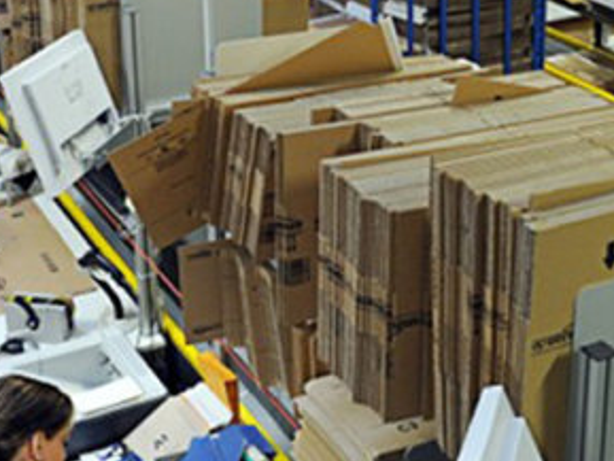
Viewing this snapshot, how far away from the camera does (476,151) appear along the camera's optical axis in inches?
108

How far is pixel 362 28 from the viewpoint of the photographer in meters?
3.61

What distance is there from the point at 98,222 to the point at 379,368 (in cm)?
247

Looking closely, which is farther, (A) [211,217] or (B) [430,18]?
(B) [430,18]

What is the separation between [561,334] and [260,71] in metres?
1.52

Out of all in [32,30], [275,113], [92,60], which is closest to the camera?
[275,113]

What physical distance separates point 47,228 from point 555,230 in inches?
136

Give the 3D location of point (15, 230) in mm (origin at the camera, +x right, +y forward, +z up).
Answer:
(-1123, 5414, 2)

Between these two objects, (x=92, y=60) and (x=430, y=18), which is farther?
(x=430, y=18)

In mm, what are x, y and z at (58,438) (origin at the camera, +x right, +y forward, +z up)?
(-548, 3120, -458)

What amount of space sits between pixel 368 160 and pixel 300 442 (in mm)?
648

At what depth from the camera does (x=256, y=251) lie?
125 inches

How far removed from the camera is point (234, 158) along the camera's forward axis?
3.27 m

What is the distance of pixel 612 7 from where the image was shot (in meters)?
7.31

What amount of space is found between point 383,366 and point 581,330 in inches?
19.0

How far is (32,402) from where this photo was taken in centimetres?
304

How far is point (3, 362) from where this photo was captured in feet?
14.1

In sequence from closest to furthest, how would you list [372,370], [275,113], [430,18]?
[372,370]
[275,113]
[430,18]

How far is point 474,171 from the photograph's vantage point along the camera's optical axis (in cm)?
249

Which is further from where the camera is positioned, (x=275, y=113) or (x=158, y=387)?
(x=158, y=387)

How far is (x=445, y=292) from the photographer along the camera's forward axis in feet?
8.39

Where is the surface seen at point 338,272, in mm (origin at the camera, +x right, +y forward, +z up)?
(64, 2787, -84)

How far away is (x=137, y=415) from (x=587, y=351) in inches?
80.1
